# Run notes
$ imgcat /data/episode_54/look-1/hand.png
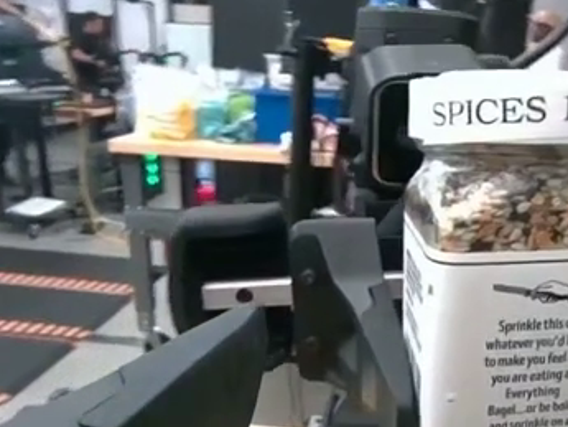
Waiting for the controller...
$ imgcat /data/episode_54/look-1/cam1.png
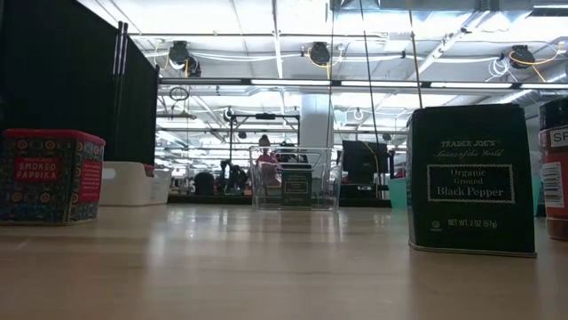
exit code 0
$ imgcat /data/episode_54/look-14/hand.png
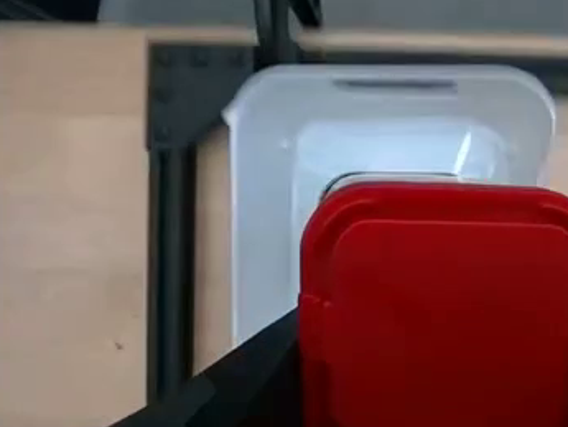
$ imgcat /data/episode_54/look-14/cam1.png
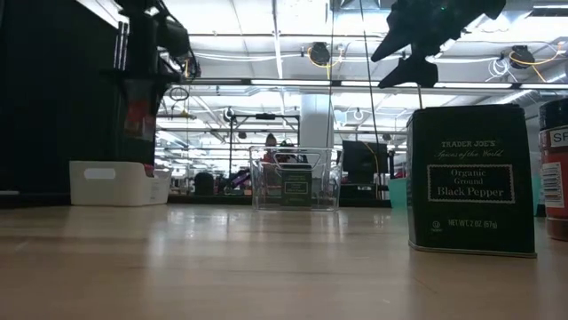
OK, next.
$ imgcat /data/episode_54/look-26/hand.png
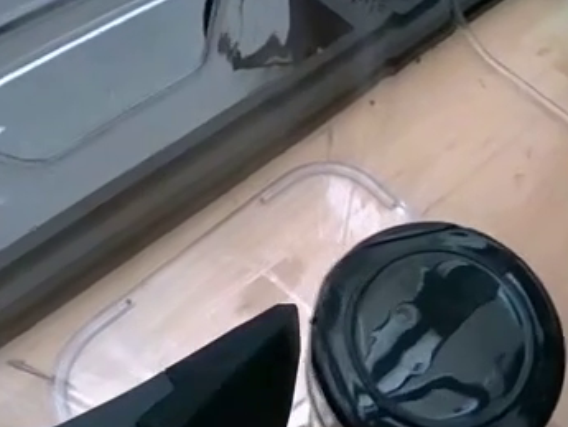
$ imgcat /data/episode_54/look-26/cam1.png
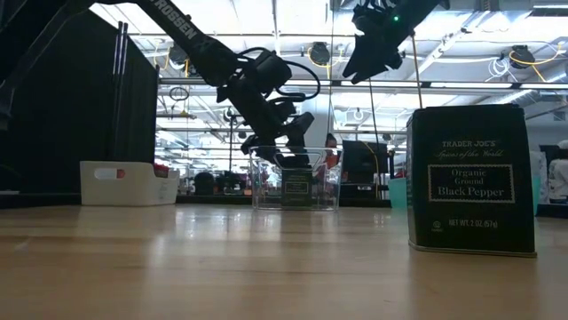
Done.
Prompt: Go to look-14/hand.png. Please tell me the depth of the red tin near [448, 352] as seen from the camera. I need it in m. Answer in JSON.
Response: {"result_m": 0.08}

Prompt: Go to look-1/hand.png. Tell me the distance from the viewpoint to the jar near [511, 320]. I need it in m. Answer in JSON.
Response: {"result_m": 0.10}

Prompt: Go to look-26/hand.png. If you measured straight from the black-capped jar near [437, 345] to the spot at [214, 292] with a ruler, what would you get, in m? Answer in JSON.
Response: {"result_m": 0.13}

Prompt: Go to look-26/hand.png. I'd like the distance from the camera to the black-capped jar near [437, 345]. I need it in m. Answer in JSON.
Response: {"result_m": 0.08}

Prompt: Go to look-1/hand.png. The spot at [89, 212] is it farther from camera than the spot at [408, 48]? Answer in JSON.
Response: {"result": true}

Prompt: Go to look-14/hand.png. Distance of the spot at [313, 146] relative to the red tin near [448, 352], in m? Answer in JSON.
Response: {"result_m": 0.24}

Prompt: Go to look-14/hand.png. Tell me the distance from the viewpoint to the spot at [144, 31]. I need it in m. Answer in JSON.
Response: {"result_m": 0.34}

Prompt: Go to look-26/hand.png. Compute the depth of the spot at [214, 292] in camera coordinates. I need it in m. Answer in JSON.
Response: {"result_m": 0.20}

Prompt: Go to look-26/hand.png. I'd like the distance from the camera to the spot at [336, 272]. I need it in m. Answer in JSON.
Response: {"result_m": 0.09}

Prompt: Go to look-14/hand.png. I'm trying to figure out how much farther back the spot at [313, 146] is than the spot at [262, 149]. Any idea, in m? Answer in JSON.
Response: {"result_m": 0.06}

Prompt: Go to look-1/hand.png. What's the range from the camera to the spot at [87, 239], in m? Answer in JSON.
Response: {"result_m": 4.14}

